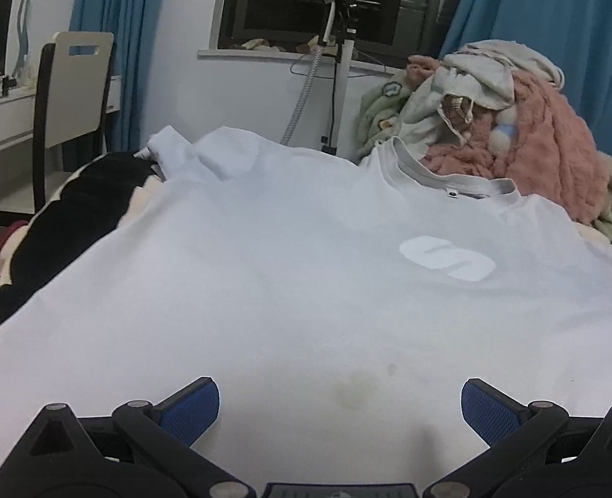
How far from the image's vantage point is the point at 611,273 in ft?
1.342

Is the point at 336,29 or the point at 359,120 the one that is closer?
the point at 336,29

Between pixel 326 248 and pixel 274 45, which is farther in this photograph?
pixel 274 45

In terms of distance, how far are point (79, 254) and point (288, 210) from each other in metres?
0.213

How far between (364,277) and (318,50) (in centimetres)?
116.8

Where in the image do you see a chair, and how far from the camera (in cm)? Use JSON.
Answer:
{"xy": [69, 89], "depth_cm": 92.1}

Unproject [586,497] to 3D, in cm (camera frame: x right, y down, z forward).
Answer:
(4.8, 4.2, 4.1)

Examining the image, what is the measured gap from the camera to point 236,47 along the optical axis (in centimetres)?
154.6

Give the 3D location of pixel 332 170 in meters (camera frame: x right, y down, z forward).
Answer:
(0.034, -0.106, 0.498)

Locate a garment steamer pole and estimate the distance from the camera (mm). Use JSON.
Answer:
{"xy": [345, 71], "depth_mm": 1187}

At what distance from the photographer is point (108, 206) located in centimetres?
32.2

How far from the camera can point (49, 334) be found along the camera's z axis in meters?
0.190

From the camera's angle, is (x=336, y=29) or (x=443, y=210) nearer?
(x=443, y=210)

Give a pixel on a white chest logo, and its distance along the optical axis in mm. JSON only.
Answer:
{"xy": [446, 258], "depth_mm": 371}

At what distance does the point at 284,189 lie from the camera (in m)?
0.435

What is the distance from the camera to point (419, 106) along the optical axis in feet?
3.594

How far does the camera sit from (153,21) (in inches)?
55.82

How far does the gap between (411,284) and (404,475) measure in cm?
18.5

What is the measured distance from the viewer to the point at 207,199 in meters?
0.359

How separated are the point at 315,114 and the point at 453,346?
4.421ft

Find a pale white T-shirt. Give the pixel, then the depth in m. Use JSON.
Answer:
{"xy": [297, 282], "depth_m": 0.287}
